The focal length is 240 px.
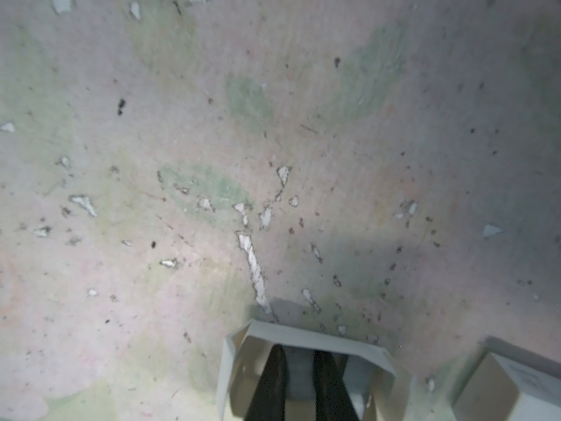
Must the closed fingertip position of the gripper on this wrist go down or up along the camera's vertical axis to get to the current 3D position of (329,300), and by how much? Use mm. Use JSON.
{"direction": "up", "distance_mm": 21}

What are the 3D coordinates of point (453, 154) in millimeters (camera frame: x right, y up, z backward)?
(59, 18, -77)

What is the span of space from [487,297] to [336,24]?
105mm

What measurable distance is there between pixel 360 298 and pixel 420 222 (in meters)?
0.034

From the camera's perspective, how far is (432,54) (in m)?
0.074

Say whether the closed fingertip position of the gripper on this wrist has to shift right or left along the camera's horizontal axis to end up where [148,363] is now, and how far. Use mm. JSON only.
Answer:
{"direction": "left", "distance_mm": 62}

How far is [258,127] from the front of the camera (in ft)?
0.273

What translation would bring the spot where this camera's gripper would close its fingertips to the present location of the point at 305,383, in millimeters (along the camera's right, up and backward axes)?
(5, -12, -2)

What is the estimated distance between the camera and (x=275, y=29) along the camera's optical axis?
0.257 feet

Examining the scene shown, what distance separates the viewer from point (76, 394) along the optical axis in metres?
0.109

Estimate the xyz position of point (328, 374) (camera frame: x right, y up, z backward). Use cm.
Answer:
(1.5, -4.9, -7.3)

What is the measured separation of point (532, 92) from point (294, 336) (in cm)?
11.2

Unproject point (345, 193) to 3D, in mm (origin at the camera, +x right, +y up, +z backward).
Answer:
(23, 6, -83)

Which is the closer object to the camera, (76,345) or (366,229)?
(366,229)

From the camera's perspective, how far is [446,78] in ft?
0.244

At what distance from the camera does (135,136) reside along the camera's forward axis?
88mm

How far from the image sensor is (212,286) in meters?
0.094

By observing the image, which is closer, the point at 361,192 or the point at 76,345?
the point at 361,192

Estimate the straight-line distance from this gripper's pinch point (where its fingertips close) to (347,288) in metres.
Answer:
0.033

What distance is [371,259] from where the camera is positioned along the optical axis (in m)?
0.086

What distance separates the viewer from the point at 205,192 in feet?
0.291

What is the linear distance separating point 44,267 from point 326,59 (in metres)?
0.129

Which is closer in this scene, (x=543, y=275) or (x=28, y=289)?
(x=543, y=275)

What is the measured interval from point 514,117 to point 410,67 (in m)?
0.038

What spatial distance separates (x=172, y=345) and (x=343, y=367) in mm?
71
